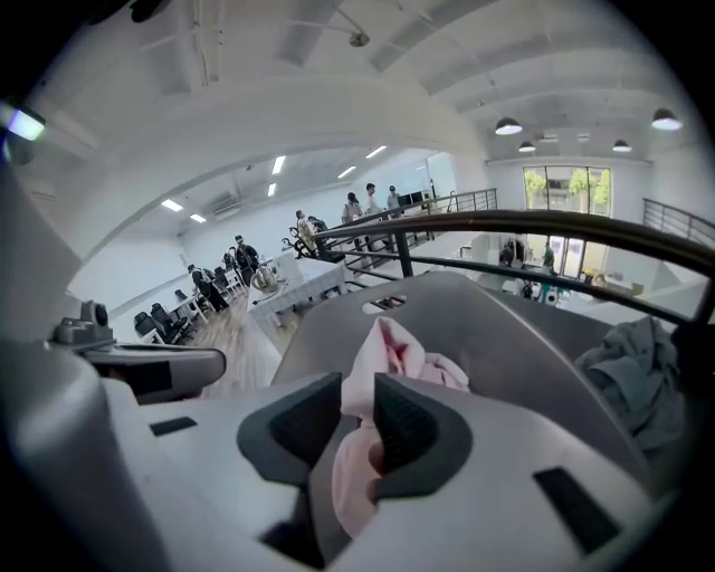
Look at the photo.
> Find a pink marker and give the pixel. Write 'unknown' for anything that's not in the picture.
unknown
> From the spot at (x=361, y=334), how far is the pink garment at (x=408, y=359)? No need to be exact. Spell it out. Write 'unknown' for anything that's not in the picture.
nine centimetres
